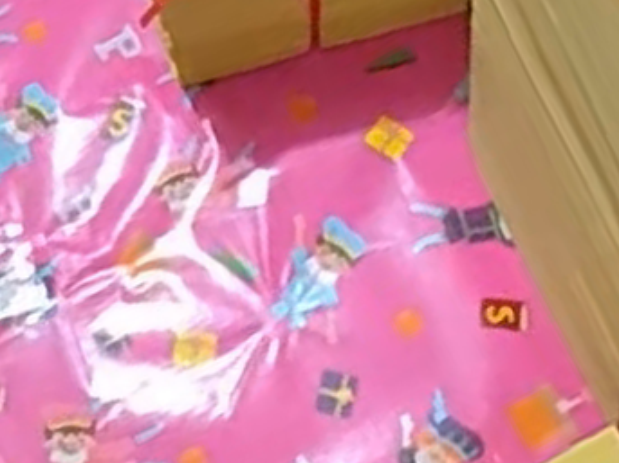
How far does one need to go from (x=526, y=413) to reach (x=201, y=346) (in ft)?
0.518

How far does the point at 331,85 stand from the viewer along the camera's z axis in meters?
0.681

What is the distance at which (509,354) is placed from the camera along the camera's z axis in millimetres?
637

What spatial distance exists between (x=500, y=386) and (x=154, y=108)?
8.88 inches

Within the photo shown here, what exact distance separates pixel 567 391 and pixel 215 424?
6.59 inches

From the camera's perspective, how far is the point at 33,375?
2.116ft

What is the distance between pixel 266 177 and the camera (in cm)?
67.0

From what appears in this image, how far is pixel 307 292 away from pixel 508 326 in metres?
0.098

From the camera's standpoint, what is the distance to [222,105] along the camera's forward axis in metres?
0.686

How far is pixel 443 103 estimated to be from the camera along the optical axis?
0.672 metres

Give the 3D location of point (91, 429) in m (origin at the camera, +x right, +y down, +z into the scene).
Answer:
(-0.105, 0.094, 0.634)

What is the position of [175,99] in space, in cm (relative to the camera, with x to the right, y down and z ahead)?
(-7.0, -6.9, 68.5)

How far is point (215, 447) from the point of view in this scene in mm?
630

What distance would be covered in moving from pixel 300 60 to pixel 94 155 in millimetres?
119

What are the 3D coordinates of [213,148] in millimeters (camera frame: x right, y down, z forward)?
(-50, -43, 673)

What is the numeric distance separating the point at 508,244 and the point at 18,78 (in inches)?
10.68

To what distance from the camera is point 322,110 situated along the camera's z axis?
0.678 metres

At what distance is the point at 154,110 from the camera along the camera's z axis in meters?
0.681
